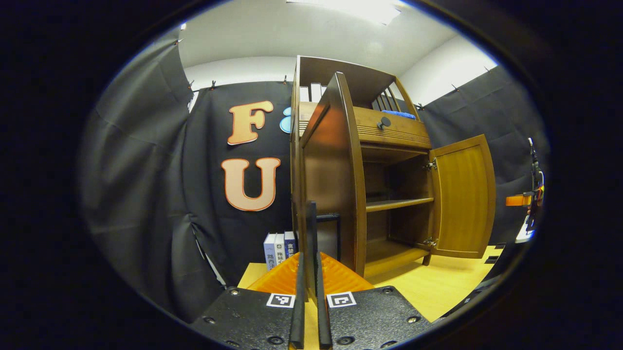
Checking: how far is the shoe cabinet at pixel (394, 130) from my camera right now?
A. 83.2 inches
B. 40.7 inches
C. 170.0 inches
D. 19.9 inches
D
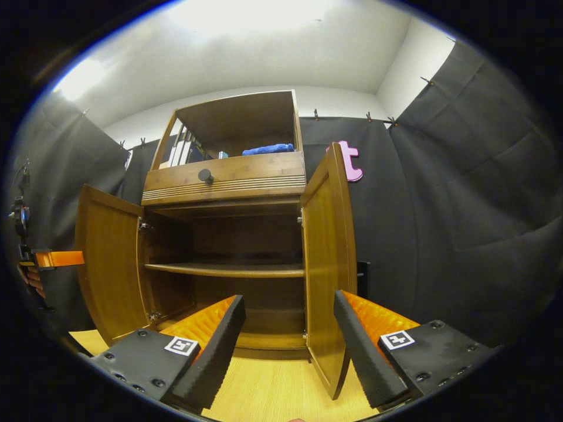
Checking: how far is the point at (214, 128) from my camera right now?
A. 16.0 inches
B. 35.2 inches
B
